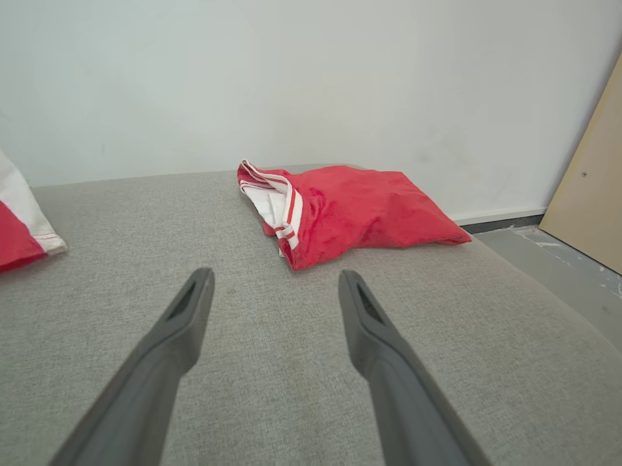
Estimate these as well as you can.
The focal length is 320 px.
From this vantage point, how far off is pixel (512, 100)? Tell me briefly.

The camera is separated from pixel (512, 100) by 838 mm.

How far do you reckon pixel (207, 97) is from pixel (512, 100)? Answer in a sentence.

The segment joining pixel (207, 97) and pixel (512, 100) has a length of 750 mm.

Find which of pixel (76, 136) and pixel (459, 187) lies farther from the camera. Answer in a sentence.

When pixel (76, 136) and pixel (459, 187) are compared by camera distance, the farther is pixel (459, 187).

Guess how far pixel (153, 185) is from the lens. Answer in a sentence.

In this image, the depth of pixel (153, 185) is roughly 382 mm.

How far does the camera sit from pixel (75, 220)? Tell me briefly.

The image puts pixel (75, 220) at a depth of 295 mm.

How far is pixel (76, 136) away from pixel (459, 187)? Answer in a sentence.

Measured in 3D, the distance from pixel (76, 136) to pixel (459, 187) is 946 mm.

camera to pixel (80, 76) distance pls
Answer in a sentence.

Relative to the camera, pixel (80, 76) sits at a depth of 494 mm.

